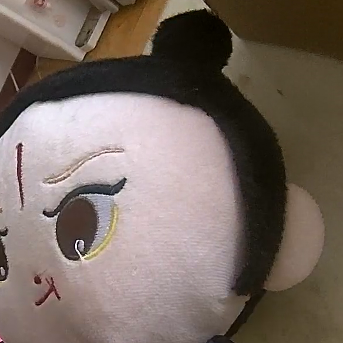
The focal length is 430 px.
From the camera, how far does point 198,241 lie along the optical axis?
12.3 centimetres

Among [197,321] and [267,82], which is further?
[267,82]

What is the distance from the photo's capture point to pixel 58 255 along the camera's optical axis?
0.407 ft

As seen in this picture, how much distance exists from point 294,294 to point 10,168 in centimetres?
14.2

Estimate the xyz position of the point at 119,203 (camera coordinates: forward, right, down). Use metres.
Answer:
(0.123, -0.015, 0.009)

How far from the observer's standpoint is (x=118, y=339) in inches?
4.85

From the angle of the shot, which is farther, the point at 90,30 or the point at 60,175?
the point at 90,30

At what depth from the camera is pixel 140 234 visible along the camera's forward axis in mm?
121

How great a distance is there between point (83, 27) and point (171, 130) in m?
1.17

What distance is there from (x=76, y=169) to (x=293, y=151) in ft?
0.44

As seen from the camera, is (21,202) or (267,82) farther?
(267,82)

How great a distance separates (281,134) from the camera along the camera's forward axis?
0.753 feet

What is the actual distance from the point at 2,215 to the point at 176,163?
0.06 m

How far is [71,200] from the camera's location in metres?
0.12

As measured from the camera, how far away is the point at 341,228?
0.650 ft

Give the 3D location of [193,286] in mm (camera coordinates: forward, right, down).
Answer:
(124, 7, 32)

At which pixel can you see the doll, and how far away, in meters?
[124, 246], 0.121 meters

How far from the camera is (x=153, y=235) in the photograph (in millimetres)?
121
